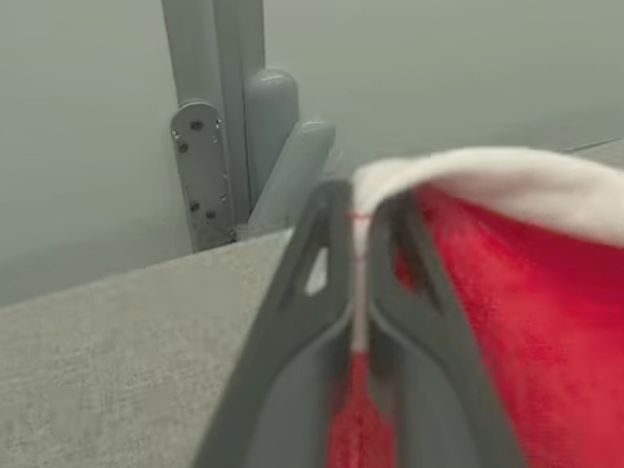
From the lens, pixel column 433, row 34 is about 56 cm away.
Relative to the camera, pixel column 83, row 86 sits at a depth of 48 cm.
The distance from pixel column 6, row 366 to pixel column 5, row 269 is 36 cm.
